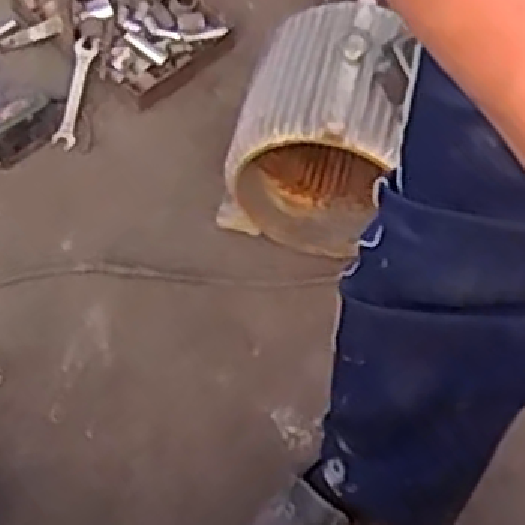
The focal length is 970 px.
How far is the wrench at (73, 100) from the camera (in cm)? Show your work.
Edges: (89, 38), (63, 149)
Real span parallel to the image plane ≈ 17.2 cm
Span in pixels = √((89 − 63)² + (149 − 38)²) = 114 px
Depth = focal length × real span ÷ span in pixels = 970 × 17.2 ÷ 114 = 146.4 cm
